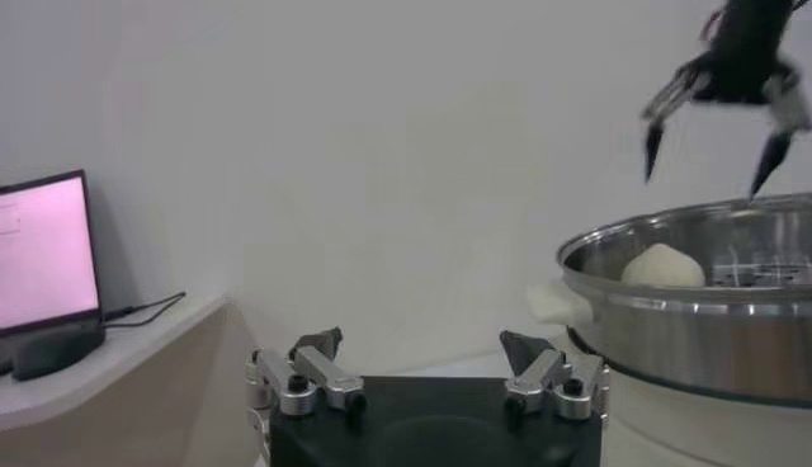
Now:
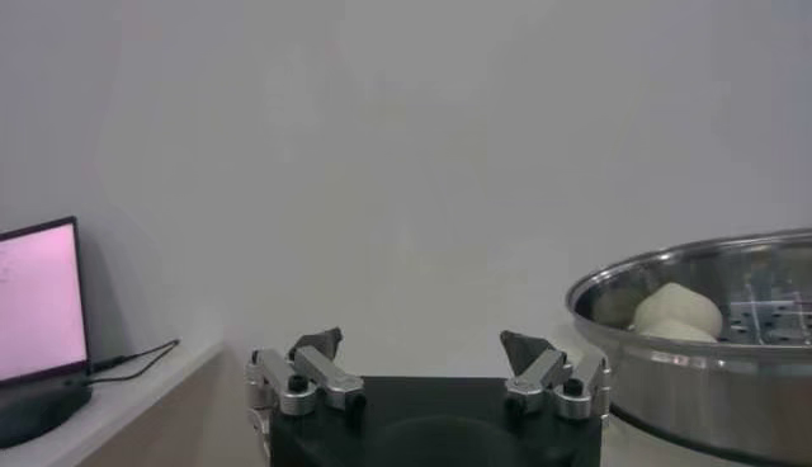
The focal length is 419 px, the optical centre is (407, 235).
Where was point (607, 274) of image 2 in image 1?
[597, 235]
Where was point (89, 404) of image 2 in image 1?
[103, 345]
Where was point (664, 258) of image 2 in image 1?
[653, 221]
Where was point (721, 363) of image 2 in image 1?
[695, 306]
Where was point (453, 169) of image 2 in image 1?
[455, 132]
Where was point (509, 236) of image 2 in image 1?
[507, 200]
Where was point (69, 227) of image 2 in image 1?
[77, 181]
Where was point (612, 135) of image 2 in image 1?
[612, 102]
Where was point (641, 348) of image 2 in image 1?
[624, 296]
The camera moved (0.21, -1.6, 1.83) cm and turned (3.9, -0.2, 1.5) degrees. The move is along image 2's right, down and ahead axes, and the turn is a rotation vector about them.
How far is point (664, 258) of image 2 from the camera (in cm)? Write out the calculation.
Match in image 1: (653, 221)
Lens distortion: small
Corrected for the turn = (653, 221) rotated by (-3.9, 0.2, -1.5) degrees = (655, 243)
Shift in y = 243 − 258 = -15 px
Pixels from centre = 243 − 235 = 8 px
Depth = (focal length × move down − pixels from centre × move ahead) ÷ shift = (419 × (-1.6) − 8 × 1.83) ÷ (-15) = (-670.4 − 14.64) ÷ (-15) = -685.04 ÷ (-15) = 45.7 cm
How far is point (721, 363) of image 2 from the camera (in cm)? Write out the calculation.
Match in image 1: (695, 306)
Lens distortion: small
Corrected for the turn = (695, 306) rotated by (-3.9, 0.2, -1.5) degrees = (703, 328)
Shift in y = 328 − 363 = -35 px
Pixels from centre = 328 − 235 = 93 px
Depth = (focal length × move down − pixels from centre × move ahead) ÷ shift = (419 × (-1.6) − 93 × 1.83) ÷ (-35) = (-670.4 − 170.19) ÷ (-35) = -840.59 ÷ (-35) = 24.0 cm
